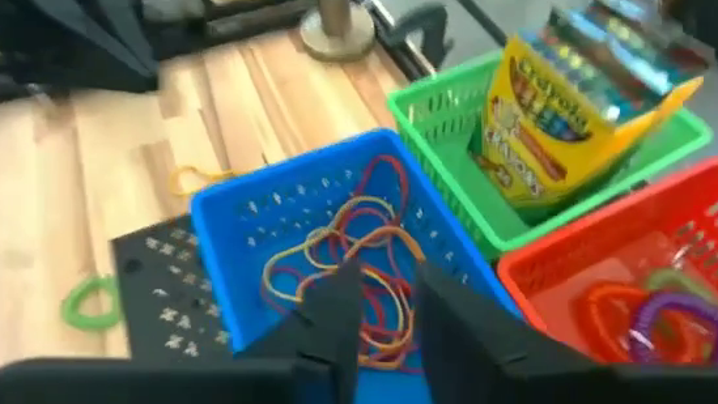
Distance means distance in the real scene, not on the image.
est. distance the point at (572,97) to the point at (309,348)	18.2 centimeters
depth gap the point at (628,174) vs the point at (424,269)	15.6 centimeters
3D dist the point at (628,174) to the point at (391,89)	32.1 centimeters
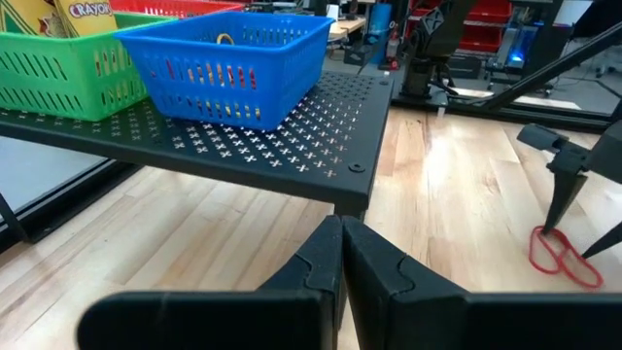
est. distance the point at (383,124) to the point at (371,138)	2.8 centimeters
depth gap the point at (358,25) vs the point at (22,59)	177.3 centimeters
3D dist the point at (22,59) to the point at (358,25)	203.2 centimeters
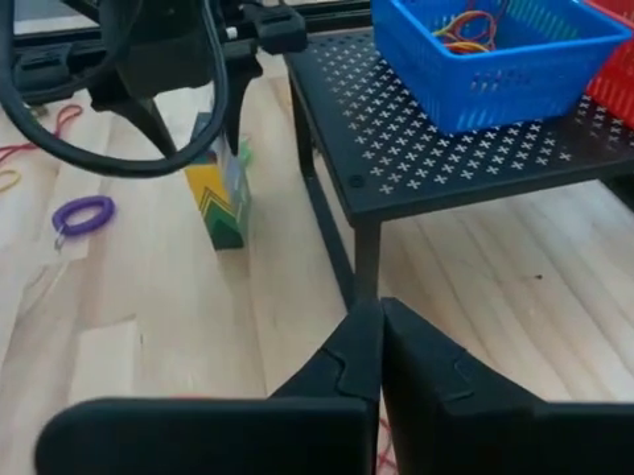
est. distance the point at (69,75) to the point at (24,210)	23.4 centimeters
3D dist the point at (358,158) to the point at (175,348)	19.8 centimeters
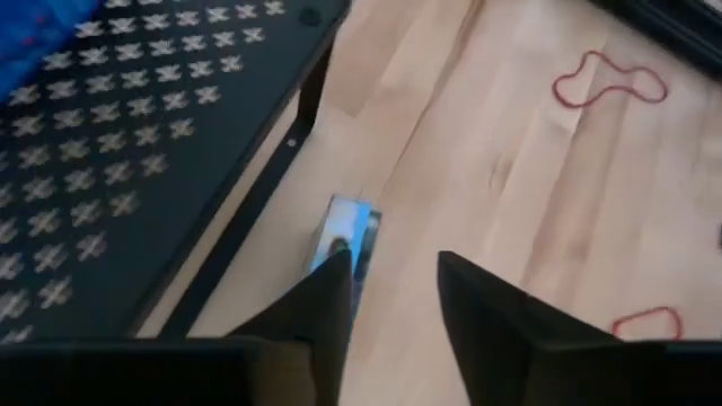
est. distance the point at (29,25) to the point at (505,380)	16.0 centimeters
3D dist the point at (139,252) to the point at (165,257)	0.8 centimeters
